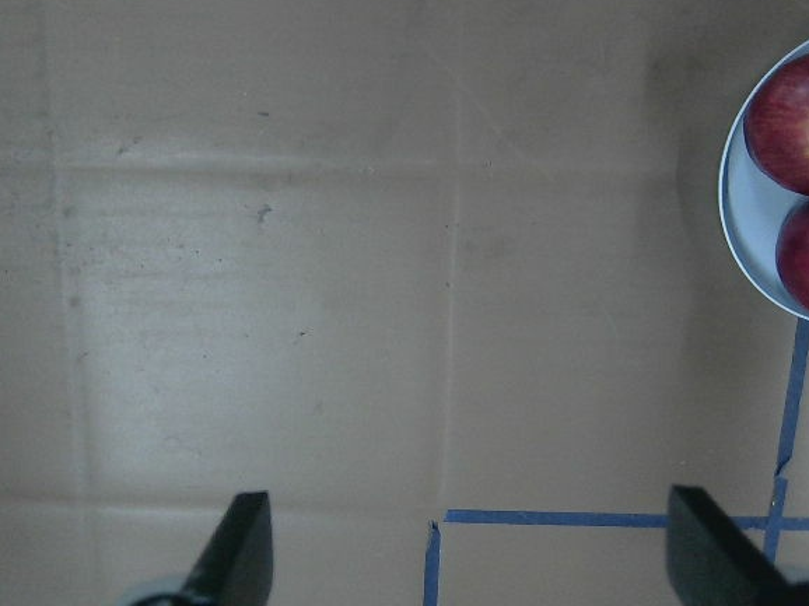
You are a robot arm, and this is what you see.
Distance between end-effector fingertips and the streaky red apple at (x=804, y=115)?
about 28.3 centimeters
